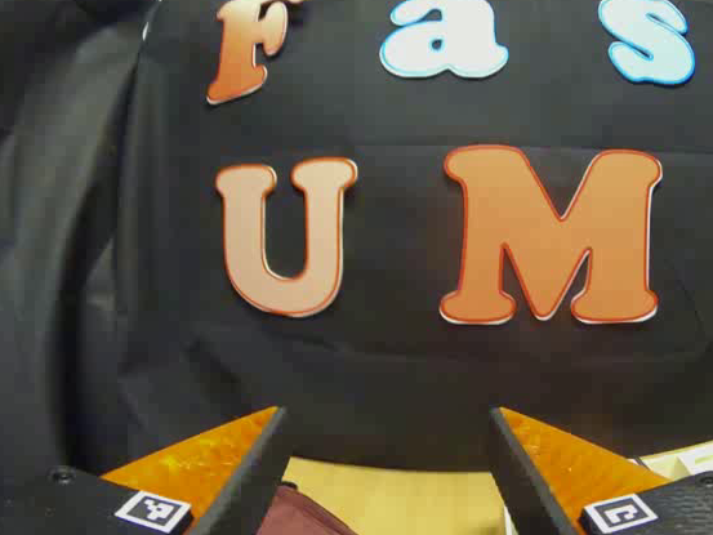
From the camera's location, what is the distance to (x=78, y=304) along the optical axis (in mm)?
762

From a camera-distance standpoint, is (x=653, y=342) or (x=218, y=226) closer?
(x=653, y=342)

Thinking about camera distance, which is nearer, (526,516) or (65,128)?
(526,516)

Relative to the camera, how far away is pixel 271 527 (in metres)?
0.478

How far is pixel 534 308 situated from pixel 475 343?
124 mm

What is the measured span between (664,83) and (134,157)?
1.188 meters

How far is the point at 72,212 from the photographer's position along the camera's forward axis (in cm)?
75.6

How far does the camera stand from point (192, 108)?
87.5cm

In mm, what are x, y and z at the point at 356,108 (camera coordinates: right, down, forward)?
(-3, -334, 716)

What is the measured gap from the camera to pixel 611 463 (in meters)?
0.094

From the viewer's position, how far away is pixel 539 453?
112 millimetres

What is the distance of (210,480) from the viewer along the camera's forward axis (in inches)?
3.99

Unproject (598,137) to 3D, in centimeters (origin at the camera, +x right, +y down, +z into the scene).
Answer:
(42.2, -24.8, 59.4)

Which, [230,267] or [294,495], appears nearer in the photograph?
[294,495]

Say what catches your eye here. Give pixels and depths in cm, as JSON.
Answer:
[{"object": "wooden table", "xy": [413, 509], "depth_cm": 64.9}]

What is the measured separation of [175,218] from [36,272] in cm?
37.0

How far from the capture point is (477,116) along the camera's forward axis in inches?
25.57

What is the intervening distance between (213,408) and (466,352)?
600 millimetres
